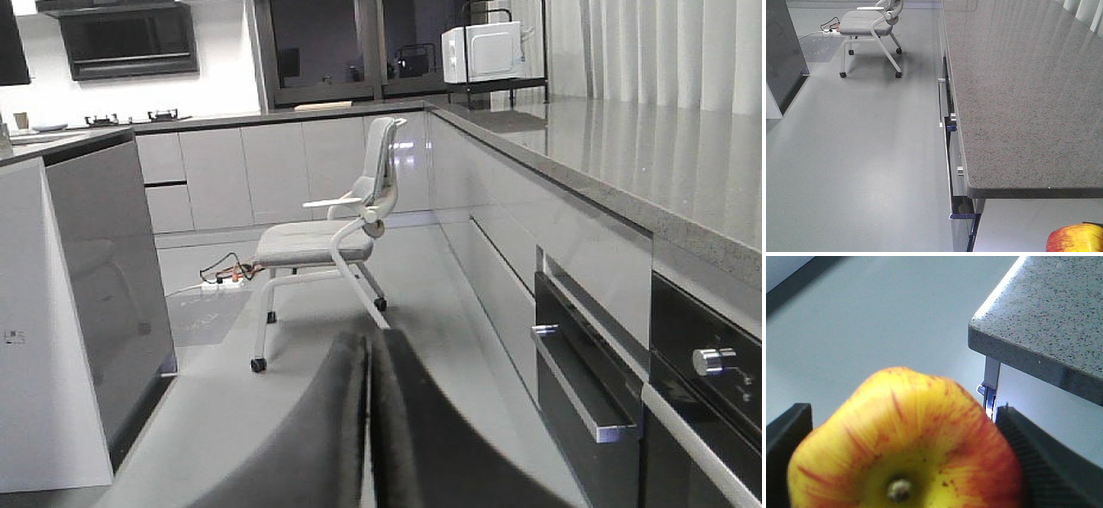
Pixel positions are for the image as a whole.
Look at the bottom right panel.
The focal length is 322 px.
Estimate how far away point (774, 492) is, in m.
0.085
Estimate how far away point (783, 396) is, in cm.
135.9
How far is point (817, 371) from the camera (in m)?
1.418
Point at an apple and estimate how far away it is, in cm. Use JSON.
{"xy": [906, 445], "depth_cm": 8.5}
